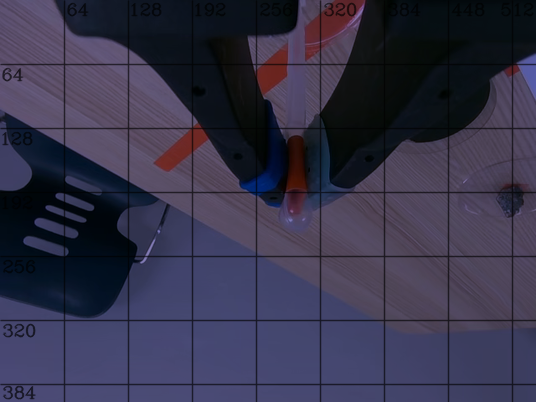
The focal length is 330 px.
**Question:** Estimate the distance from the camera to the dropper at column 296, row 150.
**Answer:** 11.6 cm

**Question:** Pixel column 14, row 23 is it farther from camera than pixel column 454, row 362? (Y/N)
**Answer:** N

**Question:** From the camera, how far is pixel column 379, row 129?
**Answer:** 7.7 cm

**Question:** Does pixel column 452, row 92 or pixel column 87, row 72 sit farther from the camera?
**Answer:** pixel column 87, row 72

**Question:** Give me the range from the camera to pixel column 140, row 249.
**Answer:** 97.6 cm

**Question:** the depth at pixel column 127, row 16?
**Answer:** 4.3 cm

